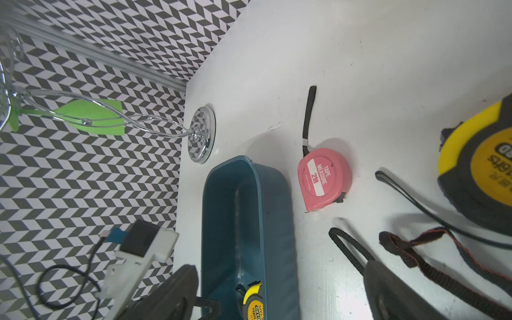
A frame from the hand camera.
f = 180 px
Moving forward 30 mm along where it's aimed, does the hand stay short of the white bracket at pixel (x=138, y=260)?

Yes

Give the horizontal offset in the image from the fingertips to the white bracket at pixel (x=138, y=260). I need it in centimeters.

Probably 13.2 cm to the left.

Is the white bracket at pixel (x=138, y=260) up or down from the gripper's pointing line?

Shift down.

